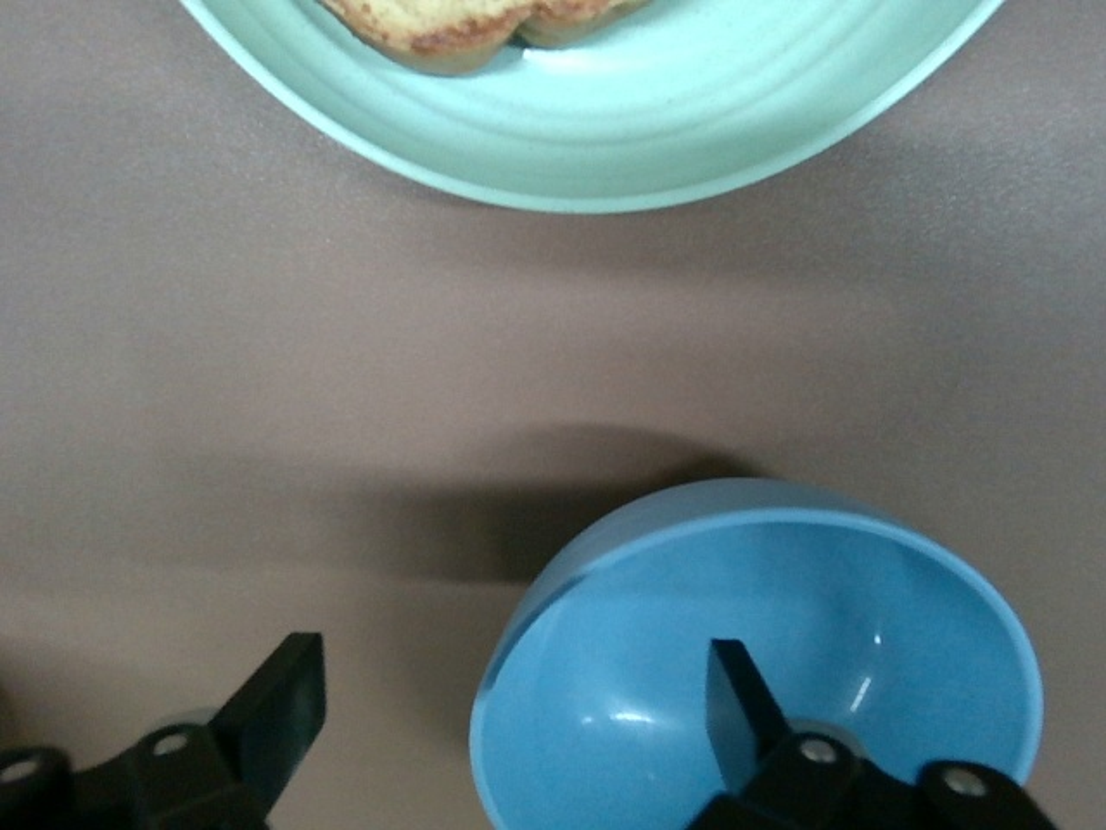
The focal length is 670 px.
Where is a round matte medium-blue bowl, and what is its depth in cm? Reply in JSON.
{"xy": [877, 638], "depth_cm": 19.8}
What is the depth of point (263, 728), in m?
0.121
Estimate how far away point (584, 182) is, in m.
0.147
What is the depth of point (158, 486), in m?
0.200
